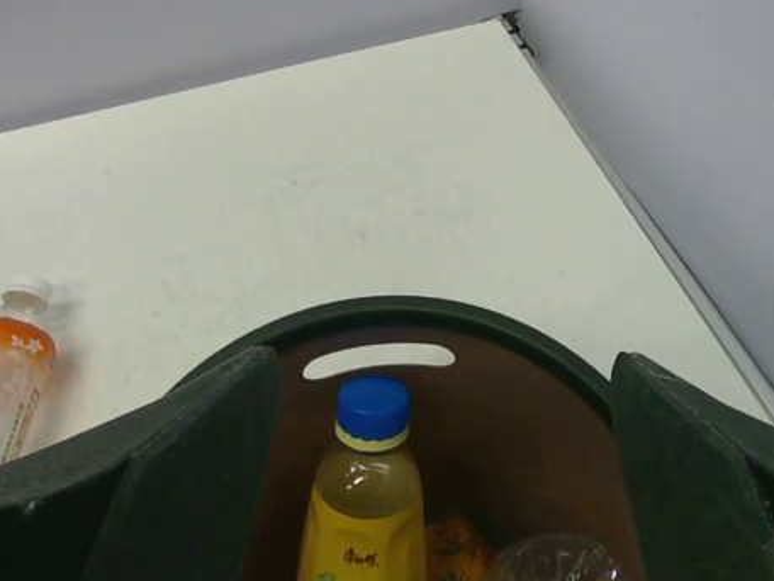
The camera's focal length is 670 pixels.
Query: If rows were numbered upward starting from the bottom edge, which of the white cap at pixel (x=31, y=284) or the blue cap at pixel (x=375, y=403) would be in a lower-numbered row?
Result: the blue cap
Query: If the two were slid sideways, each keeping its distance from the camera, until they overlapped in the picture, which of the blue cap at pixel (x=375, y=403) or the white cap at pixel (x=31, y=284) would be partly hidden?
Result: the white cap
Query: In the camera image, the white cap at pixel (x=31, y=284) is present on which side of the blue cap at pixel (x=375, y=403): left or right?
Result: left
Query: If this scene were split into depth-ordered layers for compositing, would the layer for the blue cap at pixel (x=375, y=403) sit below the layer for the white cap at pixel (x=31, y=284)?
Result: no
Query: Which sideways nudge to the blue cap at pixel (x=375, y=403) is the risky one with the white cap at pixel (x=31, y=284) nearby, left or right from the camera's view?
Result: left
